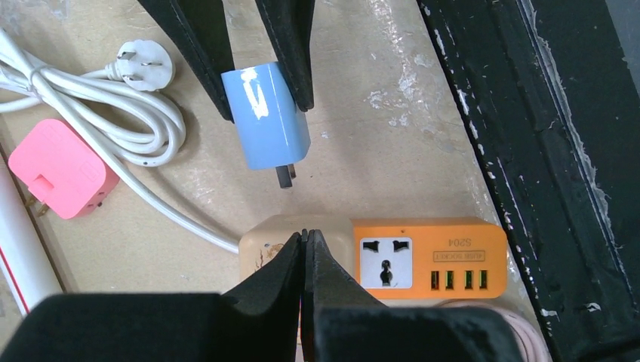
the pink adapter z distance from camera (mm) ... 233
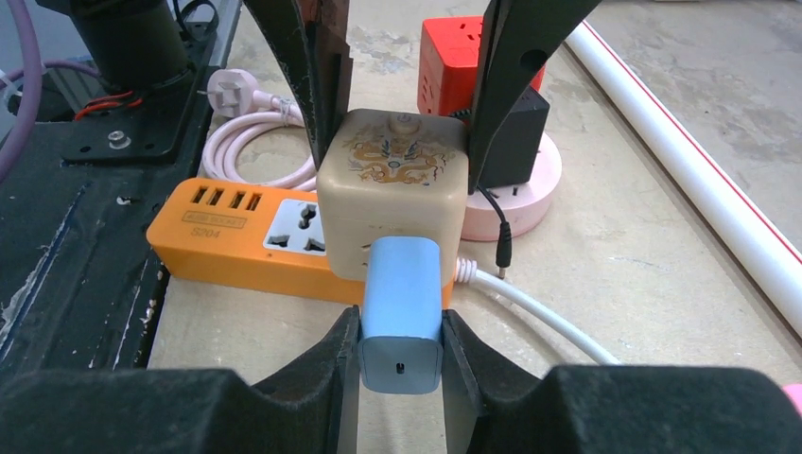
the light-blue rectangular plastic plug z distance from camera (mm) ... 124
